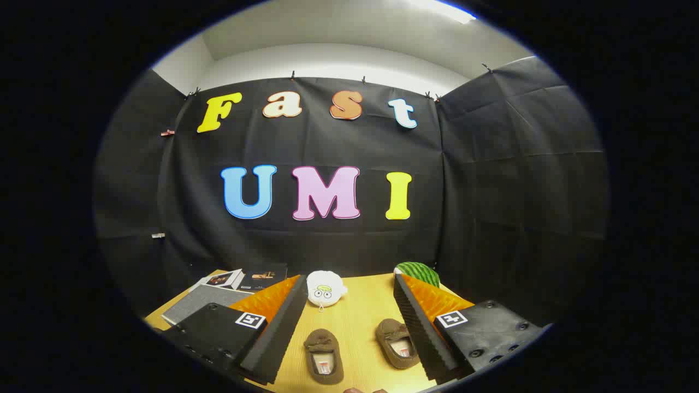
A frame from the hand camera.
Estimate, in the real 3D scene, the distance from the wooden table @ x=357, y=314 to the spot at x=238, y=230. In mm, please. 790 millimetres.
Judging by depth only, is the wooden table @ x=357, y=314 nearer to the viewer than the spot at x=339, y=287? Yes.
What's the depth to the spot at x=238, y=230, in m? 0.850 metres.
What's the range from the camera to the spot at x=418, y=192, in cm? 110.2 centimetres.
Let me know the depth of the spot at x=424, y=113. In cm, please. 113.2 centimetres.
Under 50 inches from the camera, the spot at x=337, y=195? Yes.
